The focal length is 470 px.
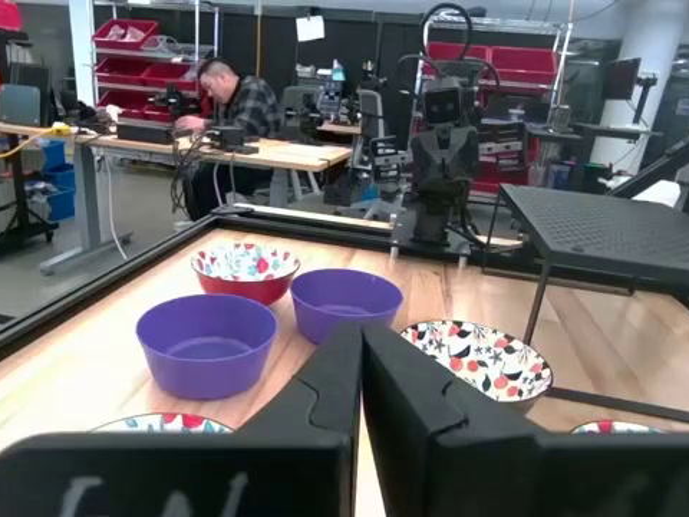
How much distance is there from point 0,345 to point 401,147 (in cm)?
59.2

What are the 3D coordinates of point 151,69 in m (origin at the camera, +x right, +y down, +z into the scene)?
(-1.308, -1.275, 3.066)

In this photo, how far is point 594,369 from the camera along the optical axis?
481 millimetres

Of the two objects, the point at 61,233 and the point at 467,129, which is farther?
the point at 61,233

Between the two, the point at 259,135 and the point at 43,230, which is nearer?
the point at 259,135

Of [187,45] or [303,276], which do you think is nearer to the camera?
[303,276]

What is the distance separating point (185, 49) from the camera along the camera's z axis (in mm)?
3180

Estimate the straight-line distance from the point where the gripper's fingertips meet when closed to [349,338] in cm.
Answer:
1.7

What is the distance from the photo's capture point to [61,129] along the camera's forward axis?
6.843 feet

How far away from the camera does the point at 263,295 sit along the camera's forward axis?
0.483 meters

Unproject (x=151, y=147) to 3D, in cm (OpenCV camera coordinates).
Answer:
(-85.3, -49.0, 200.1)

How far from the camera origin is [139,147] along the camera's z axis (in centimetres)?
200.9

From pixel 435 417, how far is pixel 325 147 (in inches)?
95.92

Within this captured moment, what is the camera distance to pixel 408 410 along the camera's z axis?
0.068 meters

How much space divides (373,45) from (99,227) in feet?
7.085

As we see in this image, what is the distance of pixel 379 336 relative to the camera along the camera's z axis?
3.72 inches

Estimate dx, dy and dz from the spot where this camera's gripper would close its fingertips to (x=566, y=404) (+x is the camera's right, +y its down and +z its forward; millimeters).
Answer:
(191, 109, 309)

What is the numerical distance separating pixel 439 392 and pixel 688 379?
0.540 metres

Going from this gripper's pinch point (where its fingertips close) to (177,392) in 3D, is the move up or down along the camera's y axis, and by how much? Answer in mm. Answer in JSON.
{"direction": "down", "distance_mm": 87}

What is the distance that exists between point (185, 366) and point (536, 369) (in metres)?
0.273

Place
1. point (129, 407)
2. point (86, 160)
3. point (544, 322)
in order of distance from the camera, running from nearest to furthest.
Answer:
point (129, 407)
point (544, 322)
point (86, 160)

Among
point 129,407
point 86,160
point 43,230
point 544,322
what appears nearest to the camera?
point 129,407

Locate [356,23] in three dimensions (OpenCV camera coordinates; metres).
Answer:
(0.076, -1.591, 3.161)

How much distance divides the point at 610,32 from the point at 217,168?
255.9 cm

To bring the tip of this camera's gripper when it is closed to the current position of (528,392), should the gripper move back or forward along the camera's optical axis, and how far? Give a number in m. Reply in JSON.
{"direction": "forward", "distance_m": 0.258}

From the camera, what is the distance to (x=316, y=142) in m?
2.641

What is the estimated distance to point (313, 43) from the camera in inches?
127.59
